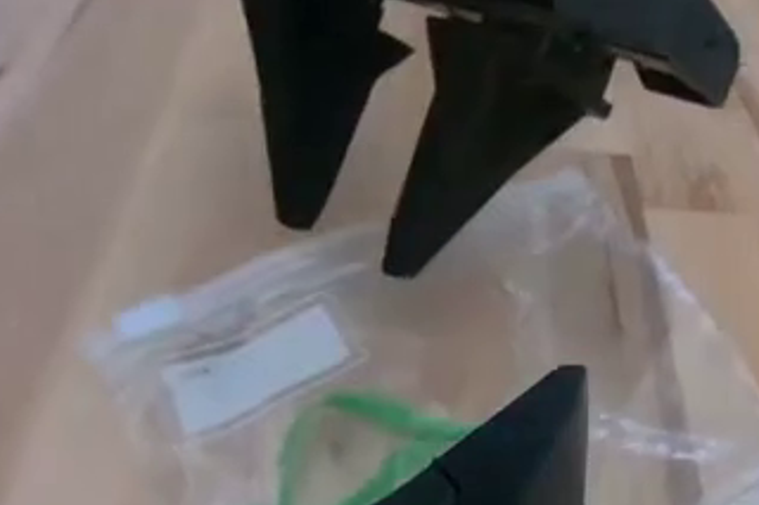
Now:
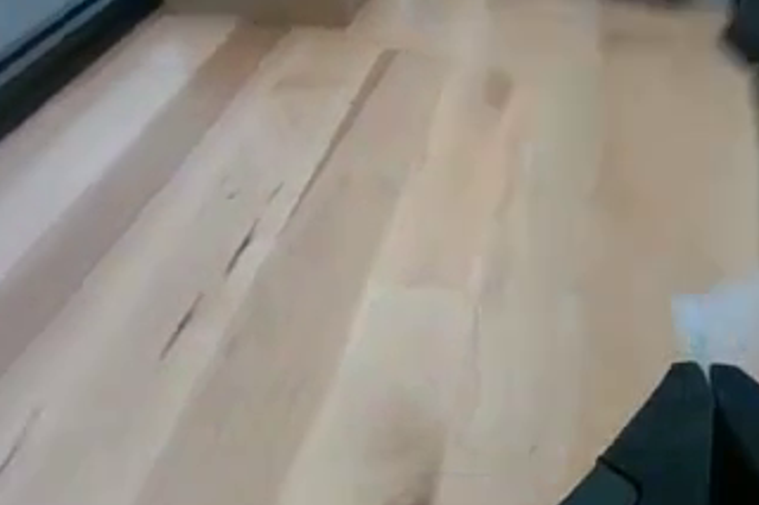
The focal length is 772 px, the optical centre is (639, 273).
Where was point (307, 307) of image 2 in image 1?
[85, 143]
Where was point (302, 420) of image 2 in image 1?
[87, 262]
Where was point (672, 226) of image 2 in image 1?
hidden
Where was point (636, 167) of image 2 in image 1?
hidden
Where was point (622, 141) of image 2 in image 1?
out of view
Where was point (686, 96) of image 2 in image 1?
out of view
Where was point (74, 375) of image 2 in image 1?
out of view
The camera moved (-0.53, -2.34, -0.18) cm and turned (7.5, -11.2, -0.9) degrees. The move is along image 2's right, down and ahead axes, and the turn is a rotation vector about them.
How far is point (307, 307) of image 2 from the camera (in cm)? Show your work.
Match in image 1: (85, 143)
Lens distortion: small
Corrected for the turn = (85, 143) rotated by (-7.5, 11.2, 0.9) degrees = (294, 247)
Disparity in y = 247 − 307 = -60 px
Pixels from centre = 247 − 273 = -26 px
Depth = (focal length × move down − pixels from centre × move ahead) / disparity = (772 × (-2.34) − (-26) × (-0.18)) / (-60) = (-1806.48 − 4.68) / (-60) = -1811.16 / (-60) = 30.2 cm
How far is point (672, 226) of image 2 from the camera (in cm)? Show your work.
Match in image 1: hidden, so can't triangulate
Depth ≈ 35.7 cm
